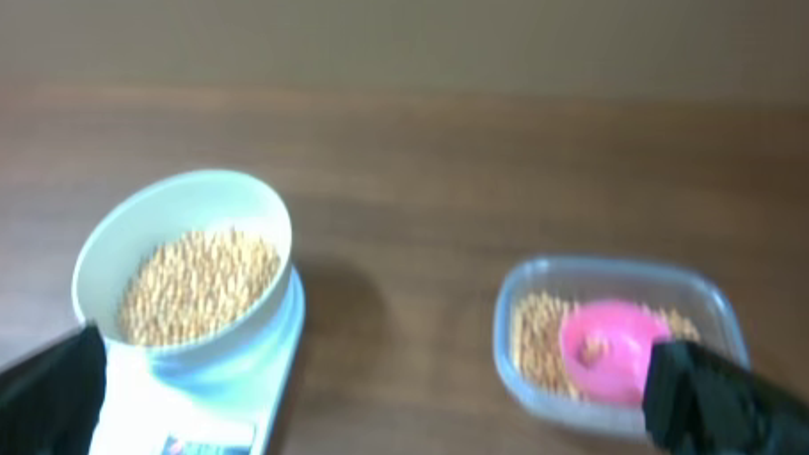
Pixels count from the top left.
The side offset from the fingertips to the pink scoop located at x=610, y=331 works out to 166 millimeters right.
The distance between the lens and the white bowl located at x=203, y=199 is 506 millimeters.
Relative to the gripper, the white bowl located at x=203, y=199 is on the left.
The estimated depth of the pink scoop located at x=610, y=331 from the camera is 427 millimeters.
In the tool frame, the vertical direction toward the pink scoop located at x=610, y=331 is down.
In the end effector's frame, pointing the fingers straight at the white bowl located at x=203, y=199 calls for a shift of 162 millimeters left and 177 millimeters down.
